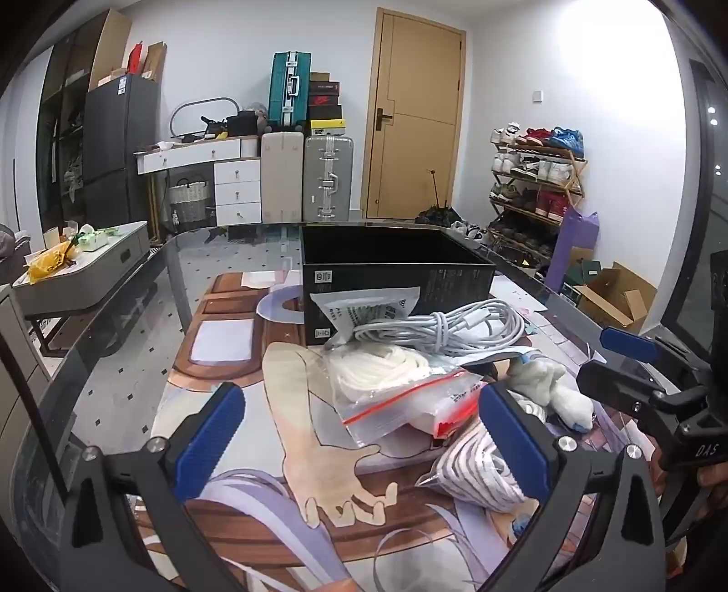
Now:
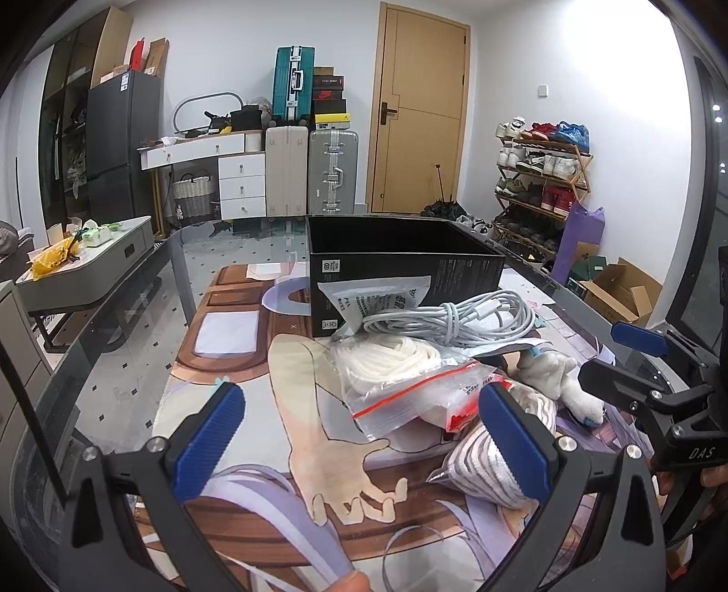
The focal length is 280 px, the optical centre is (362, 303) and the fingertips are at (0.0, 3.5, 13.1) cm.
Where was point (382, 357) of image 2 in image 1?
[372, 365]
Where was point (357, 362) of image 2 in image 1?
[348, 370]
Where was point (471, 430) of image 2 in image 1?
[459, 436]
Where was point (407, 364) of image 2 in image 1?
[396, 373]
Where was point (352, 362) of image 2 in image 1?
[344, 370]
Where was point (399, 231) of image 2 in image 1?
[391, 240]
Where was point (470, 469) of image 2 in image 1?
[457, 474]
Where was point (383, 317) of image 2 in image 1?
[374, 327]
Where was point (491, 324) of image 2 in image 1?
[480, 332]
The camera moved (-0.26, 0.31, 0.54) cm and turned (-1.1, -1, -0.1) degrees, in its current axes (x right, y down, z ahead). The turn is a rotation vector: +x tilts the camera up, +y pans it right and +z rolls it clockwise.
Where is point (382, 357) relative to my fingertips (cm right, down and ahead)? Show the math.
Match in image 1: (372, 365)
Lens distortion: small
Without the rotation = (372, 365) rotated by (1.1, 1, 0.1) degrees = (377, 359)
Shift in x = 377 - 382 = -5 px, too small to triangulate
Estimated depth ≈ 16.0 cm
Right of the camera = (x - centre x) · depth / focal length = (382 - 362) · 16.0 / 280 = 1.1 cm
Down from the camera = (y - centre y) · depth / focal length = (357 - 303) · 16.0 / 280 = 3.1 cm
From the fingertips = (right, down, depth) - fingertips = (1.1, 3.1, 16.0) - (0.0, 3.5, 13.1) = (1.1, -0.4, 2.9) cm
Between the fingers? no
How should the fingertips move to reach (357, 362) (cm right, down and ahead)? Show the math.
Match in image 1: (348, 370)
Lens distortion: small
Without the rotation = (348, 370) rotated by (1.1, 1, 0.1) degrees = (353, 364)
Shift in x = 353 - 357 = -4 px, too small to triangulate
Estimated depth ≈ 16.2 cm
Right of the camera = (x - centre x) · depth / focal length = (357 - 362) · 16.2 / 280 = -0.3 cm
Down from the camera = (y - centre y) · depth / focal length = (362 - 303) · 16.2 / 280 = 3.4 cm
From the fingertips = (right, down, depth) - fingertips = (-0.3, 3.4, 16.2) - (0.0, 3.5, 13.1) = (-0.3, -0.1, 3.1) cm
Between the fingers? no
